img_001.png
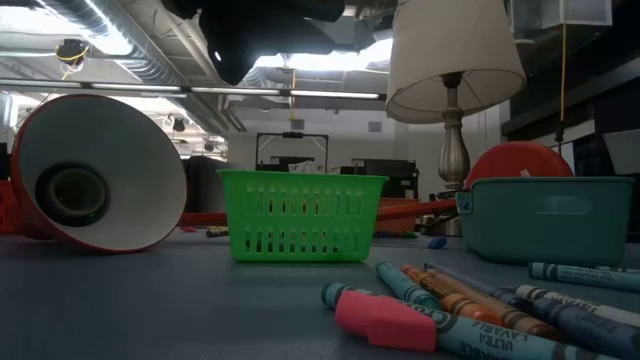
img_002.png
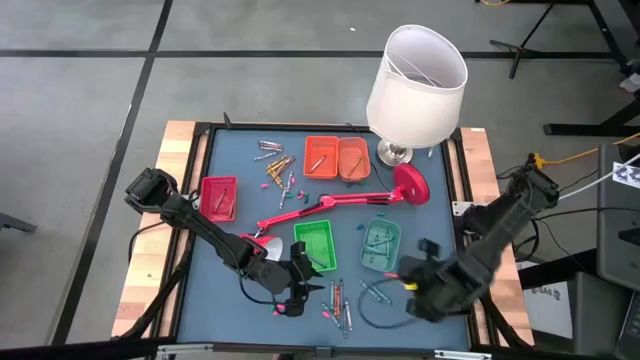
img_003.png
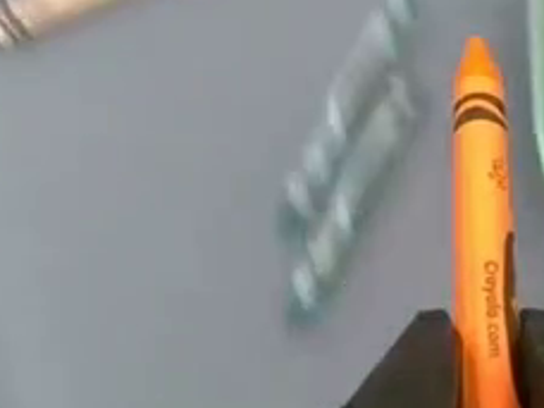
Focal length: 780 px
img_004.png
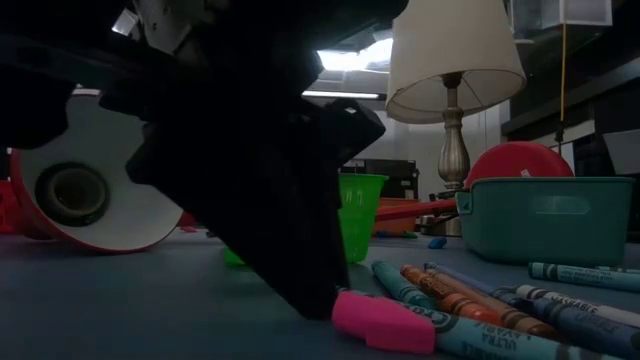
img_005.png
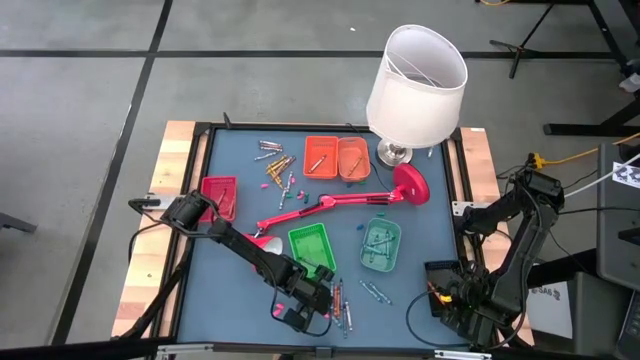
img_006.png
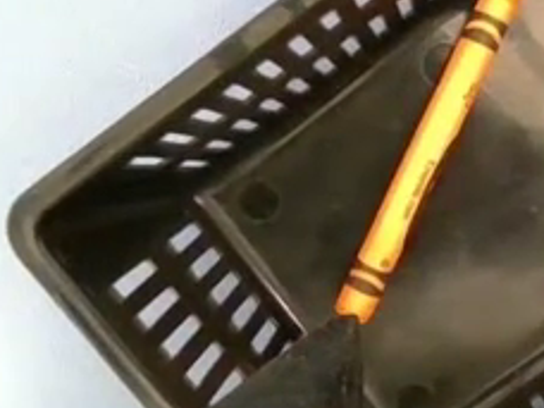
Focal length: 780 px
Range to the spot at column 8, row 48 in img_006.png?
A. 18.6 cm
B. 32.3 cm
A. 18.6 cm
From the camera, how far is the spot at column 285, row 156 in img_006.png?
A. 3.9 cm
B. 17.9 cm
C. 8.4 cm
B. 17.9 cm
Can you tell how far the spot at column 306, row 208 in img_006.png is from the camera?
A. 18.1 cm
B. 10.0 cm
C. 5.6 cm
A. 18.1 cm
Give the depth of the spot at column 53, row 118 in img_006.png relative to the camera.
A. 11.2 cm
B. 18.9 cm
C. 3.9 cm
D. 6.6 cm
B. 18.9 cm
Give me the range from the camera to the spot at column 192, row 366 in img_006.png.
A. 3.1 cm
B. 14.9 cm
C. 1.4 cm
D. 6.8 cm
B. 14.9 cm
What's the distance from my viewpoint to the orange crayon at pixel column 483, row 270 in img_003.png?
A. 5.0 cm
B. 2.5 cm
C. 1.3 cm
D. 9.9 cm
D. 9.9 cm
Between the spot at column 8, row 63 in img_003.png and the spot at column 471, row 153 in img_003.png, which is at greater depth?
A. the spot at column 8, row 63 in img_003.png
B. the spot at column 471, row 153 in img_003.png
A. the spot at column 8, row 63 in img_003.png
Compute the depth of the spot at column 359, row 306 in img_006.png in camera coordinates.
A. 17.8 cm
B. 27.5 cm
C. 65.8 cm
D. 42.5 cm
A. 17.8 cm
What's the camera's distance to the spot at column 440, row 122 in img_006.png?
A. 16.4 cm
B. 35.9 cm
A. 16.4 cm
